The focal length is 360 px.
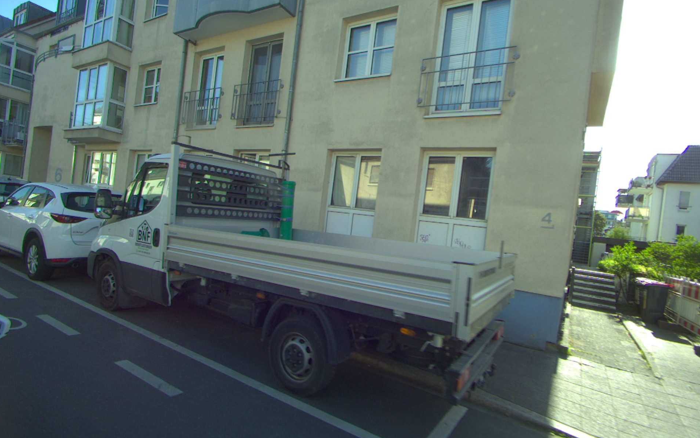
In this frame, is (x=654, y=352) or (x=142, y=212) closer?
(x=142, y=212)

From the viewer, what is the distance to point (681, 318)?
25.2ft

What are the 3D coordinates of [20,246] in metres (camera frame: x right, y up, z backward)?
(-5.88, -0.47, -6.48)

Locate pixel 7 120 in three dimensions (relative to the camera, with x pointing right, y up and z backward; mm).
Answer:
(-18039, 4989, -19313)

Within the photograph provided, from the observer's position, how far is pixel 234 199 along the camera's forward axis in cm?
516

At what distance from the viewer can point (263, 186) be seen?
5.65m

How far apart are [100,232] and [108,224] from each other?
0.24 metres

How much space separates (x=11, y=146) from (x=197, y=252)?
21.6 meters

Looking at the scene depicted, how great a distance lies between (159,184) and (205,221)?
29.5 inches

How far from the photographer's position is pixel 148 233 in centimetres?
449

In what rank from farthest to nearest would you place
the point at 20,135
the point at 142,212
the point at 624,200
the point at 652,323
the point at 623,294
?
the point at 624,200 → the point at 20,135 → the point at 623,294 → the point at 652,323 → the point at 142,212

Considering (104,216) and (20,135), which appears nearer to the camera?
(104,216)

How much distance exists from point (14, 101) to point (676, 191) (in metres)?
47.8

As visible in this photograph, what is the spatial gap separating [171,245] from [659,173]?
42069 mm

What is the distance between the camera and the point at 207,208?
4.72m

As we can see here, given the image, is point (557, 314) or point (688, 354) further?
point (688, 354)

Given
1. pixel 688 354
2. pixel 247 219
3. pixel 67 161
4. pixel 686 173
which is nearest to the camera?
pixel 247 219

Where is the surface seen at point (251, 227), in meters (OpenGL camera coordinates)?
(-1.46, -0.12, -5.36)

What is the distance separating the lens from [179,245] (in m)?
4.15

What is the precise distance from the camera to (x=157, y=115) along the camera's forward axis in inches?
449

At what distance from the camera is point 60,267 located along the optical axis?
20.2 feet

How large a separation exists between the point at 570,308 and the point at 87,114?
1622 centimetres

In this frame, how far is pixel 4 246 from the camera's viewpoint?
6.93m
